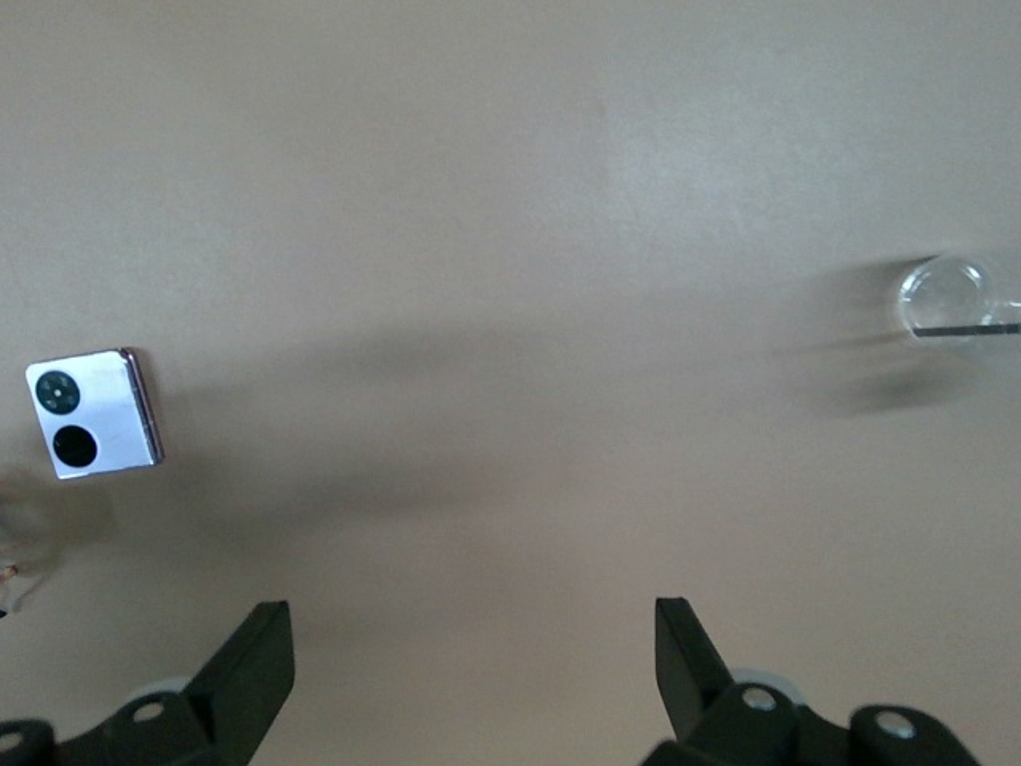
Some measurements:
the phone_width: 0.078 m.
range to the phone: 0.433 m.
